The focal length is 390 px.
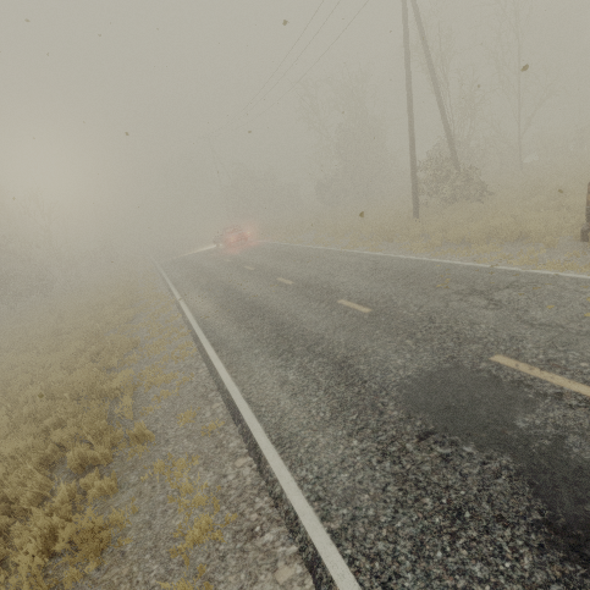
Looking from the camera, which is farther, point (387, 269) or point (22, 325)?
point (22, 325)

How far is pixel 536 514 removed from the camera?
3.50 m

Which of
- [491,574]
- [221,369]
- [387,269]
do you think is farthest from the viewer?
[387,269]

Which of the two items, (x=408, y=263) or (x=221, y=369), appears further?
(x=408, y=263)

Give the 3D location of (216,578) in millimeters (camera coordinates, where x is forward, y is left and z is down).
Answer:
(3988, 831, 3001)

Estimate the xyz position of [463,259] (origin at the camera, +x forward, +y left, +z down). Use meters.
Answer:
(11.85, -5.01, -1.04)

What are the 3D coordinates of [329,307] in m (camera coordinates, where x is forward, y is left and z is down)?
(10.31, -0.89, 0.34)

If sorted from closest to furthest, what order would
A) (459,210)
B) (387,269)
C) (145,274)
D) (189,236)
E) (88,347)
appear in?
(387,269)
(88,347)
(459,210)
(145,274)
(189,236)

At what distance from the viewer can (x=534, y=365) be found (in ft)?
18.2

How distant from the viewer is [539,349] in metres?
5.89

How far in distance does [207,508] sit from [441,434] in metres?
3.15

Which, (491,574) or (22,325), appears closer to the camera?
(491,574)

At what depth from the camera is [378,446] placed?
492cm

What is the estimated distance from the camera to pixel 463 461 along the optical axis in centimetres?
430

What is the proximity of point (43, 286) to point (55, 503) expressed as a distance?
30875 mm

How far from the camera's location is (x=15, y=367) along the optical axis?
14.1 meters

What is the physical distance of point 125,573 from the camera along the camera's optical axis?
171 inches

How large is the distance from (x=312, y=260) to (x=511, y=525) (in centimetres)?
1370

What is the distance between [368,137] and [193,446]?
3267 centimetres

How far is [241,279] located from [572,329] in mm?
12796

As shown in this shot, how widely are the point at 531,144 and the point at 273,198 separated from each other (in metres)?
28.4

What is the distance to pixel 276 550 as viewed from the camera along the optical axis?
409 centimetres
